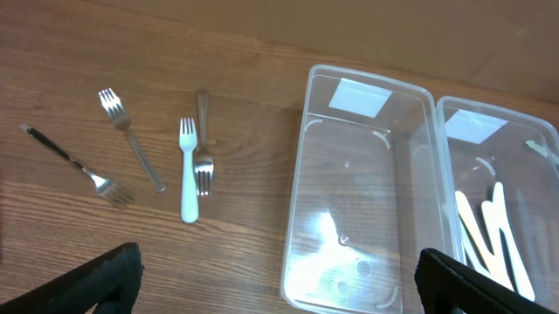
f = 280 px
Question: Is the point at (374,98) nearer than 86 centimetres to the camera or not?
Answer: Yep.

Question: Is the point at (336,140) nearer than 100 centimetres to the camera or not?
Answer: Yep.

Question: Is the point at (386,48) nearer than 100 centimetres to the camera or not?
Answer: Yep.

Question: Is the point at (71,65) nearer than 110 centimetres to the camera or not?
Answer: Yep.

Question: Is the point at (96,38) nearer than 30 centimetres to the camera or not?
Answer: Nope.

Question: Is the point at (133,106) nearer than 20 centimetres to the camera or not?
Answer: Nope.

